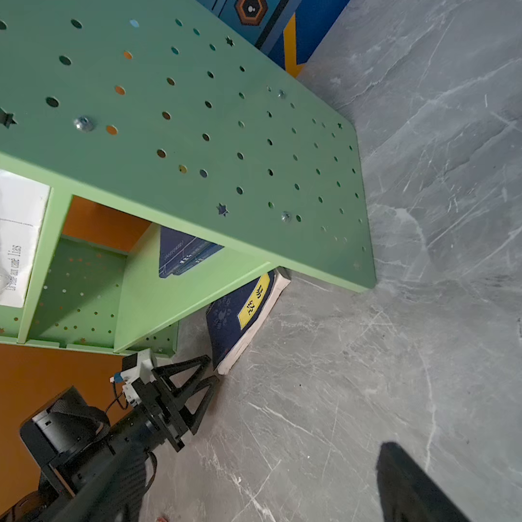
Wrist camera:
- Give me the range from the camera to the yellow title label located at (255, 300).
- The camera is separated from the yellow title label located at (255, 300) by 18.3 in.
